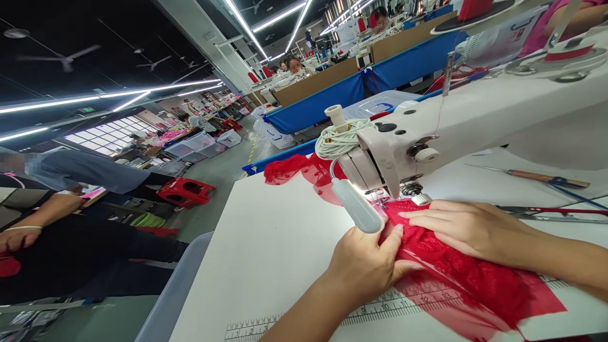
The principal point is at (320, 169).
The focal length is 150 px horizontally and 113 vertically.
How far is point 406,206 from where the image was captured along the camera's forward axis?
0.908 feet

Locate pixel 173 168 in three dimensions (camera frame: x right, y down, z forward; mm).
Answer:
(-3822, -46, 3918)

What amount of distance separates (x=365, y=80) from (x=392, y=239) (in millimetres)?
1757

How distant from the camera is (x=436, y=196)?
10.92 inches

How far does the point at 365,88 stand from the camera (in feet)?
5.000

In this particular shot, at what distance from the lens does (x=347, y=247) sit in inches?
8.59

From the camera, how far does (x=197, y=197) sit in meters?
2.009

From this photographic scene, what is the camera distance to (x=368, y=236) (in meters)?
0.222

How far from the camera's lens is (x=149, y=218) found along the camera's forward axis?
212.8 cm

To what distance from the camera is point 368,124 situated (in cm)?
14.1

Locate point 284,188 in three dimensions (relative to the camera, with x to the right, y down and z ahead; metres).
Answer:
(-0.110, 0.075, 0.461)

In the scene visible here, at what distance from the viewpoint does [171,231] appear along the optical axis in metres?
1.957

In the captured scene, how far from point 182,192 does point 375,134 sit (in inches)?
101.78

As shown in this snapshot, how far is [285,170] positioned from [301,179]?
94 millimetres

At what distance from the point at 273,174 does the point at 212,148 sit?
152.88 inches

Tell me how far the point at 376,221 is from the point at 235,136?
424.2 cm

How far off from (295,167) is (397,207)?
1.114 ft

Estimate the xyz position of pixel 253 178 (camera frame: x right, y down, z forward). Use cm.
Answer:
(-25.9, 4.3, 58.4)
